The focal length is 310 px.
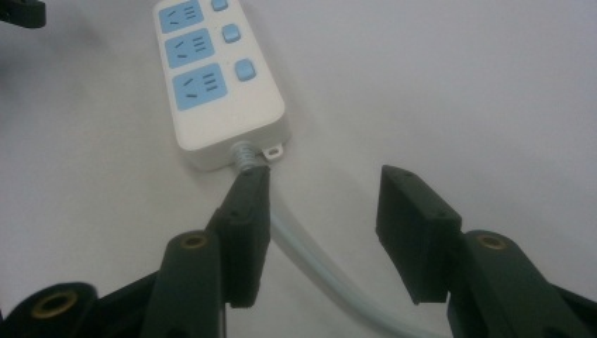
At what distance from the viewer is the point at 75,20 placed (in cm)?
30.9

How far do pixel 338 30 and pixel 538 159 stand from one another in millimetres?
177

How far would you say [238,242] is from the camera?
7.2cm

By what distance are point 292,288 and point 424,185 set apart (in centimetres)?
10.9

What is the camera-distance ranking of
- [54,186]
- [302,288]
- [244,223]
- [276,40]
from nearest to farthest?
1. [244,223]
2. [302,288]
3. [54,186]
4. [276,40]

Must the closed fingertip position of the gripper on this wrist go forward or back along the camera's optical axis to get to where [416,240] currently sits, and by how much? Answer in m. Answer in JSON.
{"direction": "back", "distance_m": 0.036}

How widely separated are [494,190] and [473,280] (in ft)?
0.481

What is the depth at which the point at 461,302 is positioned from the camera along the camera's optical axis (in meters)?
0.067

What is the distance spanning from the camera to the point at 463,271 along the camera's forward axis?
66mm

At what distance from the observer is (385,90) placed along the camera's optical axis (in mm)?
225

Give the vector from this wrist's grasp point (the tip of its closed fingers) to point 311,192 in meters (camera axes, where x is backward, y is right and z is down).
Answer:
(-0.082, 0.000, 0.008)

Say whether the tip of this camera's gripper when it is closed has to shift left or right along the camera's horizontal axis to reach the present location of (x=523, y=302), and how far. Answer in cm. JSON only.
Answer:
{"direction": "right", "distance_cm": 3.0}

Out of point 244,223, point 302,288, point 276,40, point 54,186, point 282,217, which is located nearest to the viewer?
point 244,223

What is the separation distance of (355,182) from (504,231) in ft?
0.287

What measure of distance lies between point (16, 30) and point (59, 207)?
230 millimetres

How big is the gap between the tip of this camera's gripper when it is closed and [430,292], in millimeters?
50

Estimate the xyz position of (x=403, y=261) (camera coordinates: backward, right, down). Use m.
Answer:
(-0.084, 0.029, 0.025)

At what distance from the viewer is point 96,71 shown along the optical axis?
269mm

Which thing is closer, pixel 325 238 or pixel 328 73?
pixel 325 238

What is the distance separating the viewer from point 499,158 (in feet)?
0.629

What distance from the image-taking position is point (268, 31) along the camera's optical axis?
0.270 meters

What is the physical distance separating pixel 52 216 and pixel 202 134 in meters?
0.120

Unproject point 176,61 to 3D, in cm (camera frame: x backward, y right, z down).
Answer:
(-22.1, -8.8, -7.8)

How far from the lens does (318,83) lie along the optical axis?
0.235 meters

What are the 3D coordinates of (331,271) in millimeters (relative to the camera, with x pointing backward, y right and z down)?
(-169, 19, 56)

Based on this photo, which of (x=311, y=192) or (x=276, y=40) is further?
(x=276, y=40)

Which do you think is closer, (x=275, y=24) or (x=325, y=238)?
(x=325, y=238)
